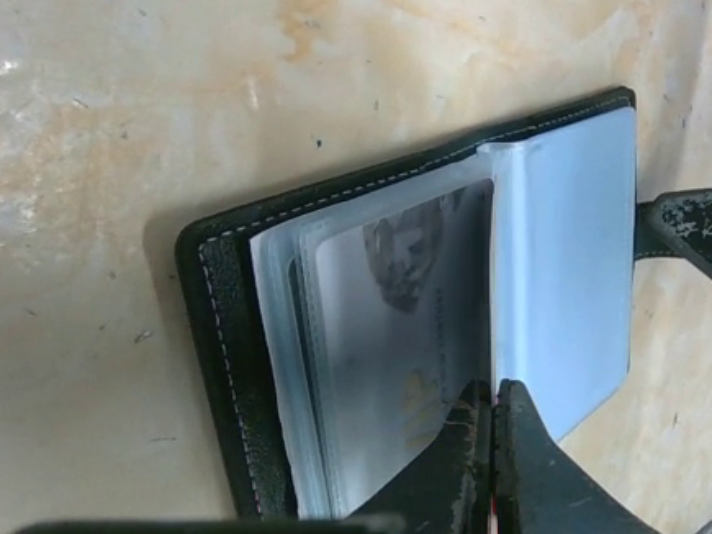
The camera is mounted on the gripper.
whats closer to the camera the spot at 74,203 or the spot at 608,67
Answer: the spot at 74,203
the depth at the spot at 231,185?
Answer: 0.132 metres
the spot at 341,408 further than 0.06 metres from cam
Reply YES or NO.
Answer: YES
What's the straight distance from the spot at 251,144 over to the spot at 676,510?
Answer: 0.315 metres
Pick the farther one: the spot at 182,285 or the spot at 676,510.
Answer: the spot at 676,510
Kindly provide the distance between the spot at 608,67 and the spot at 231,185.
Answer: 0.134 metres
